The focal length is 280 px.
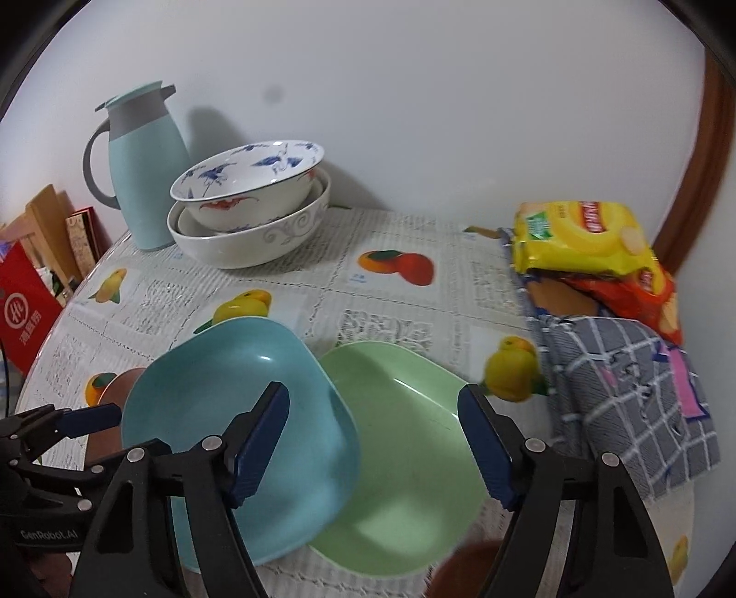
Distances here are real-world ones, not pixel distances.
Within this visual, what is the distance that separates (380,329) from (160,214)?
33.5 cm

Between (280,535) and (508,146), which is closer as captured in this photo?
(280,535)

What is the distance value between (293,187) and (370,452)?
0.773 ft

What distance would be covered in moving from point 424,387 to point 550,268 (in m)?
0.200

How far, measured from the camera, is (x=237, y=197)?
211 millimetres

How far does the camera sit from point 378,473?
167 mm

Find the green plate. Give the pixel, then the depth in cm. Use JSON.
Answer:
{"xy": [405, 460], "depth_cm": 17.4}

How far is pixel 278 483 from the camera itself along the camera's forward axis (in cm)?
12.2

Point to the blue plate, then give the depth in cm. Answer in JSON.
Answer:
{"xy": [221, 405], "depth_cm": 15.9}

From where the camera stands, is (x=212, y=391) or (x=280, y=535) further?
(x=212, y=391)

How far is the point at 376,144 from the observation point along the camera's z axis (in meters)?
0.327

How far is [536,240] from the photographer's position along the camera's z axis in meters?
0.263

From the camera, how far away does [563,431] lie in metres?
0.172

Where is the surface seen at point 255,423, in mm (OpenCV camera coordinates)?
(-38, 35, 80)

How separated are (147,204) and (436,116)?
39.4cm

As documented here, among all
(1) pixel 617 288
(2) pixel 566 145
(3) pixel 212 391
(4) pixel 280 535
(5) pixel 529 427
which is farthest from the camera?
(2) pixel 566 145

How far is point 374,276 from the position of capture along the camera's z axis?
0.949ft

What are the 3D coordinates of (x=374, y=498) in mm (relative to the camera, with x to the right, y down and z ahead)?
(1, 118, 155)

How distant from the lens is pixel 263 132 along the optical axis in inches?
12.65
